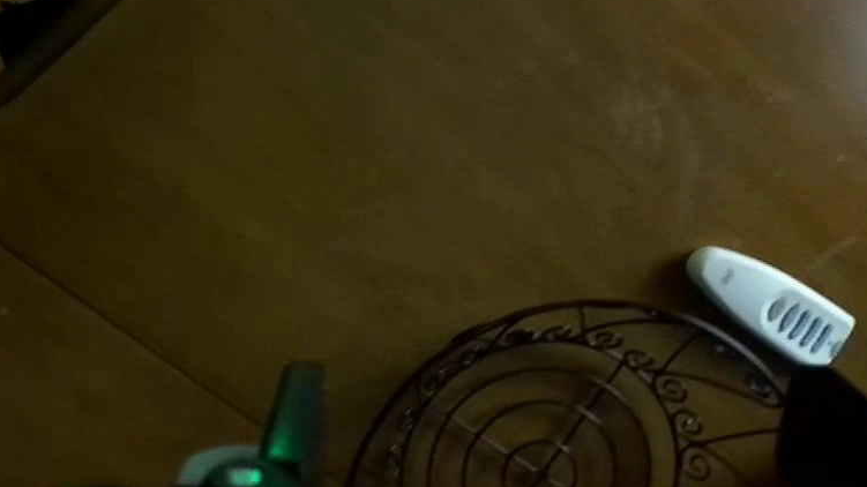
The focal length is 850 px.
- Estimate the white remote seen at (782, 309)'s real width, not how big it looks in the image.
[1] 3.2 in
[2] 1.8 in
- 2
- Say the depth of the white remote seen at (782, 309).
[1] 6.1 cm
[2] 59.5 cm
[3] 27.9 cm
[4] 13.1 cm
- 2
